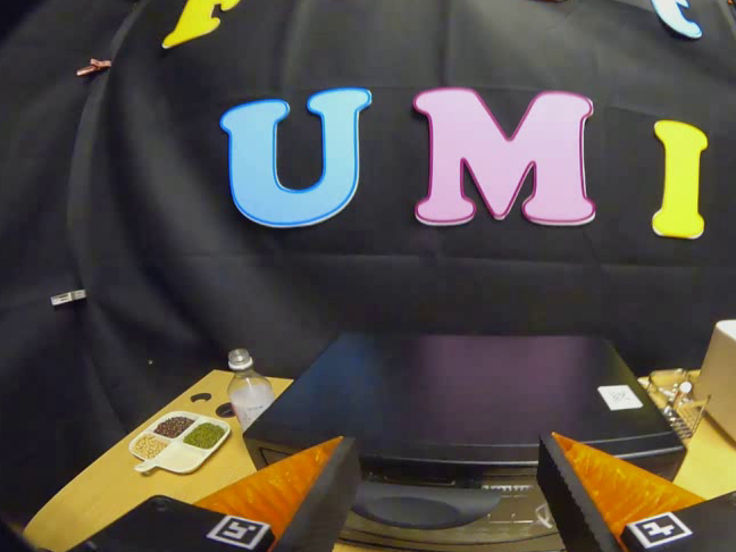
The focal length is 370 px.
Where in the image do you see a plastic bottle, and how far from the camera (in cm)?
(248,390), 40.4 cm

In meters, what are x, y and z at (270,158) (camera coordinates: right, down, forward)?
(-0.208, -0.272, 0.713)

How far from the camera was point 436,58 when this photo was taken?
0.606 m

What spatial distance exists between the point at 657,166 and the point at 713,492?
70.5 cm

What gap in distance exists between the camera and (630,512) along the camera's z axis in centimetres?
5.9

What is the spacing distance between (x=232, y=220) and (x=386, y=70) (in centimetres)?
46.9

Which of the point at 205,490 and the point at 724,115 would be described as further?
the point at 724,115

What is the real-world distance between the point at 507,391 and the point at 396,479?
12.3cm

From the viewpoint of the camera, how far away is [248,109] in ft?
2.280

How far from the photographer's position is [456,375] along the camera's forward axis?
306 millimetres

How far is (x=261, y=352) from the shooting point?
2.674ft

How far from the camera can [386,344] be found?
38.6 cm

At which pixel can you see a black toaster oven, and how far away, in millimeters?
(460,395), 272 millimeters

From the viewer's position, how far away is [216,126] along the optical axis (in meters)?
0.716

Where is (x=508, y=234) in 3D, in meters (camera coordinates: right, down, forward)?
(0.261, -0.092, 0.662)

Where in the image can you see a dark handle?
(425, 506)

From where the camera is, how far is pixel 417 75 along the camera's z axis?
2.043ft

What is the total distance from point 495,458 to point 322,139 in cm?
68.1

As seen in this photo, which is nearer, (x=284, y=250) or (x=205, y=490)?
(x=205, y=490)

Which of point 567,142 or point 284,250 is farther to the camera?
point 284,250
